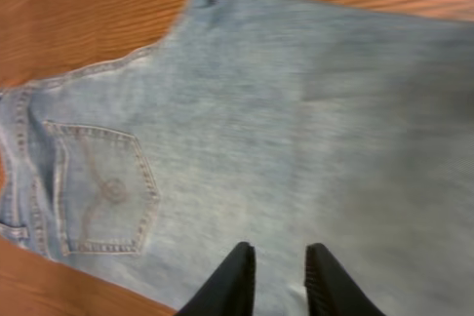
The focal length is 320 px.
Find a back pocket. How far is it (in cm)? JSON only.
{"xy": [104, 185], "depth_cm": 33.0}
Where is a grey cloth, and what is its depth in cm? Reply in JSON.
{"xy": [374, 134], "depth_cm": 19.2}
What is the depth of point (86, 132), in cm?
33.8
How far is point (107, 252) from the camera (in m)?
0.340
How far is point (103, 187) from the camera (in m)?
0.332
